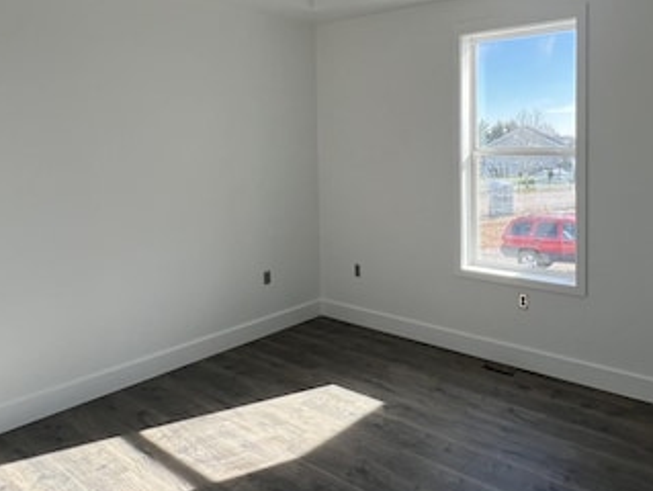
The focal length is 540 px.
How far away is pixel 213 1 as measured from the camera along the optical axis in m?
3.83

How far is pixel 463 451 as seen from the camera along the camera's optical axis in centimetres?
276

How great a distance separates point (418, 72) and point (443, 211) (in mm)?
1045

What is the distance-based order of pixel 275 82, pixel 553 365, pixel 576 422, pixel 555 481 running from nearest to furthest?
pixel 555 481 < pixel 576 422 < pixel 553 365 < pixel 275 82

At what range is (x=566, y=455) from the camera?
263cm

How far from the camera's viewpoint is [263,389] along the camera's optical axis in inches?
143

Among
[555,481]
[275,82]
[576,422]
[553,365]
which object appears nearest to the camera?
[555,481]

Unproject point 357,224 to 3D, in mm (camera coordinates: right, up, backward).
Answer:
(289, 206, -4494)

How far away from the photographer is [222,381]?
150 inches

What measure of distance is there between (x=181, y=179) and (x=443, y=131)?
185cm

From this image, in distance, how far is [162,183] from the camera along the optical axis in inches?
151

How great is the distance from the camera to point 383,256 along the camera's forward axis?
14.3ft

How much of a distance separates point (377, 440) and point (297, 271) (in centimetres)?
205

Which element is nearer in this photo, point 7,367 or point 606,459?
point 606,459

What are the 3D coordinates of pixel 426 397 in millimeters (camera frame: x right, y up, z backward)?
(626, -871, -3320)

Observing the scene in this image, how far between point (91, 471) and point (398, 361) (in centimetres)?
185

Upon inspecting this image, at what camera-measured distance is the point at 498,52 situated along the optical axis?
3468 mm

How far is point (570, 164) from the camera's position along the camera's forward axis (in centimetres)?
319

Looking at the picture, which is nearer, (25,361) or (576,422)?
(576,422)

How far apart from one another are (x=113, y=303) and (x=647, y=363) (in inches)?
127

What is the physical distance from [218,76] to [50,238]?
4.92 ft

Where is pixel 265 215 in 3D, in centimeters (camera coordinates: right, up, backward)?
(-44, 27, -445)

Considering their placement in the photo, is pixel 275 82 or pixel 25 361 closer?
pixel 25 361
